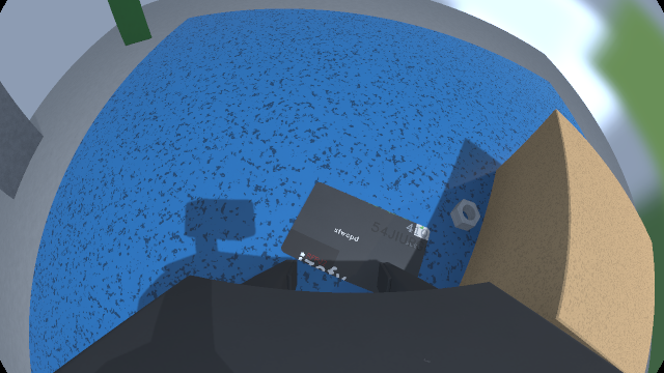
I'd like the distance from the camera to the surface at (x=352, y=256).
Roughly 137 mm.

I want the one farther from the camera, the surface at (x=85, y=118) or the nut near (x=469, y=212).
The surface at (x=85, y=118).

Is the separation between the box near (x=556, y=240) and the camera under 40 mm?
No.

Estimate the real-world distance between the box near (x=556, y=240) and the nut near (x=469, y=212).
Roughly 90 mm.

